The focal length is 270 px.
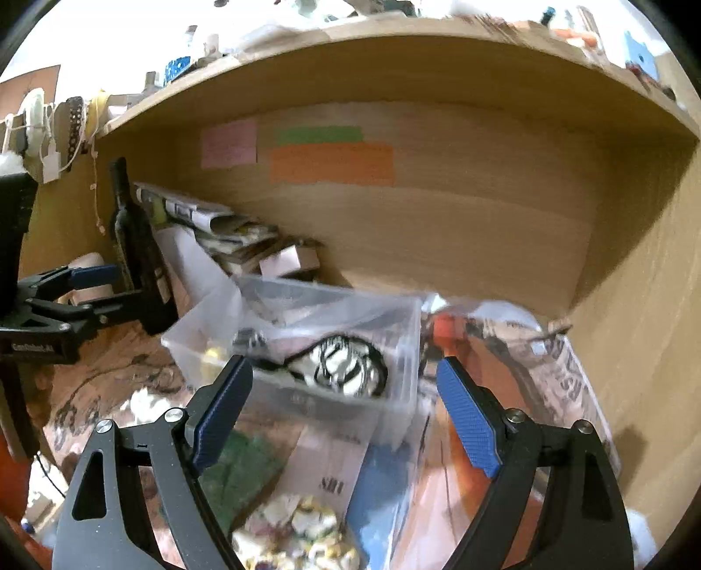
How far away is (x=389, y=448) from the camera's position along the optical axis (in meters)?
0.222

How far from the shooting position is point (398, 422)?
0.196 m

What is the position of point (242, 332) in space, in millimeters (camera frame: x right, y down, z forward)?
(-113, 46, 285)

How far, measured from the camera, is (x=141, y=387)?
25.6 centimetres

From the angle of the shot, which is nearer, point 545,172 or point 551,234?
point 545,172

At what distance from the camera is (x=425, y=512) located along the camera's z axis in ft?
0.518

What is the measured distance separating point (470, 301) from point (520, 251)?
11.2 cm

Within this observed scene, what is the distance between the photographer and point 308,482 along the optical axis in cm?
18.8

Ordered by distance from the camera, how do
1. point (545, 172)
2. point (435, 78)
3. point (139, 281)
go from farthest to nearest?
point (139, 281) > point (545, 172) > point (435, 78)

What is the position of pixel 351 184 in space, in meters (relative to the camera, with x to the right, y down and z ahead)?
(0.012, -0.158, 0.384)

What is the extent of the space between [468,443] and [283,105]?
0.446 meters

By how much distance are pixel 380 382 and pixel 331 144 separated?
333 mm

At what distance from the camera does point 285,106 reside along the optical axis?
1.131ft

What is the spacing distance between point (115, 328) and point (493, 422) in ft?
1.704

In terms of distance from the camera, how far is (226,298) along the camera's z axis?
0.358 m

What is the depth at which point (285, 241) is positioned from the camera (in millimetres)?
408

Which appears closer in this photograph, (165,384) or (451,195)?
(165,384)
